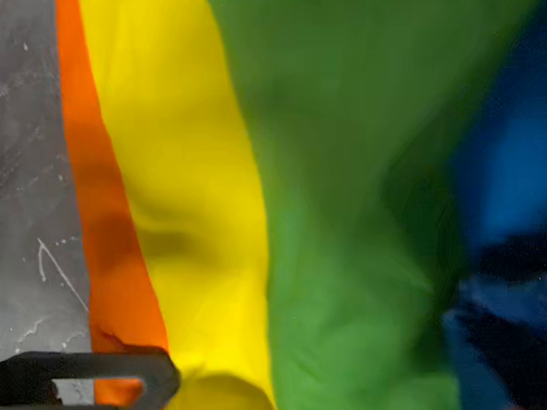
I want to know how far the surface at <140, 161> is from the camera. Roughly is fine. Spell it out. One hundred sixty-three millimetres
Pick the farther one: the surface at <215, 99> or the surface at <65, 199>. The surface at <65, 199>
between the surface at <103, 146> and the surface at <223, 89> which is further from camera The surface at <103, 146>
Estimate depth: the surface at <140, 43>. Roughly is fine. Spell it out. One hundred forty-seven millimetres
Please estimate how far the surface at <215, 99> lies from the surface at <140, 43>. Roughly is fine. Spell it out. Thirty-one millimetres
